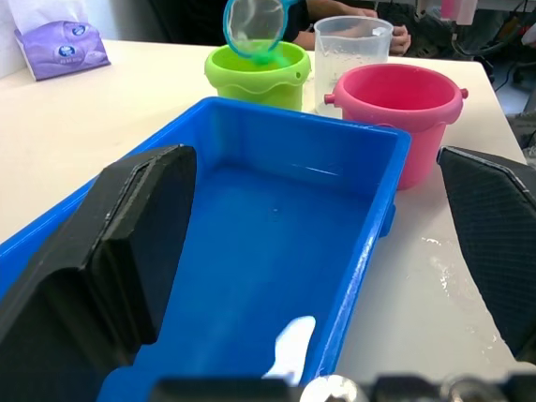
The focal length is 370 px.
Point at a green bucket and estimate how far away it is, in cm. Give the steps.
Location: (270, 83)
Edges: (206, 60), (305, 79)
Apparent span = sqrt((305 - 206)^2 + (79 - 60)^2) = 101 px
Real span: about 10.3 cm
Distance from the camera = focal length * real span / apparent span = 370 * 10.3 / 101 = 37.7 cm
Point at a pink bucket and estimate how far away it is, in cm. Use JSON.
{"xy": [413, 99], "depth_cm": 36.4}
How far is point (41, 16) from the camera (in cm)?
59.4
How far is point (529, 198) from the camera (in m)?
0.065
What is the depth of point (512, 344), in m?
0.069
